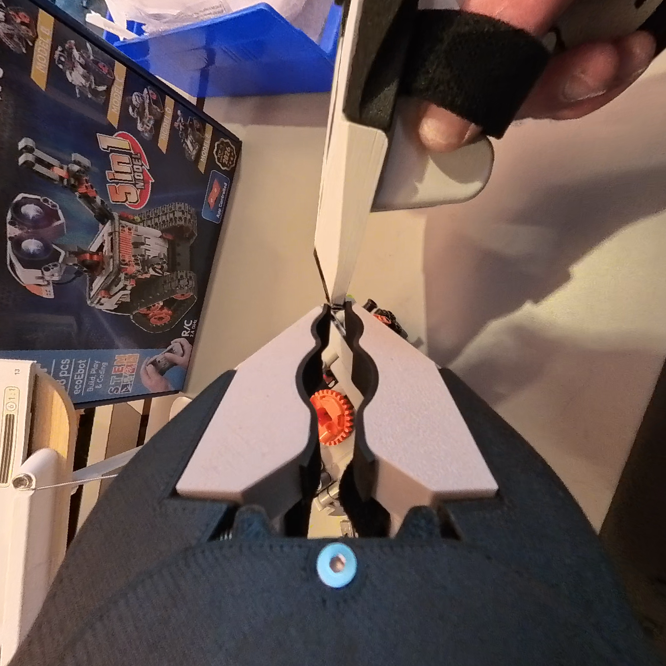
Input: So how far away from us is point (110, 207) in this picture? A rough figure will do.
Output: It's 30 cm away.
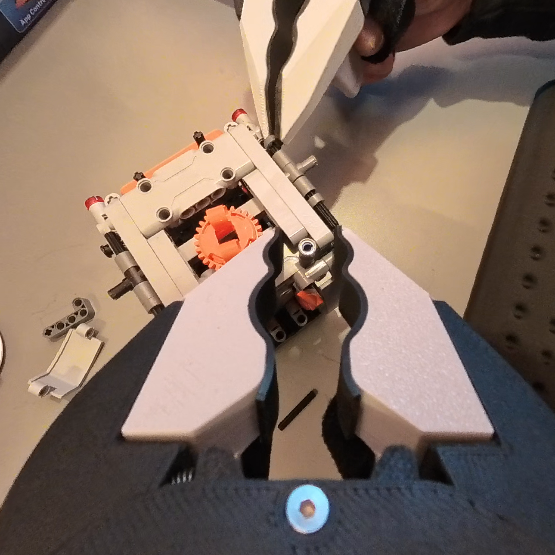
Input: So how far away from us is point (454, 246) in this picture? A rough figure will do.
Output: It's 24 cm away.
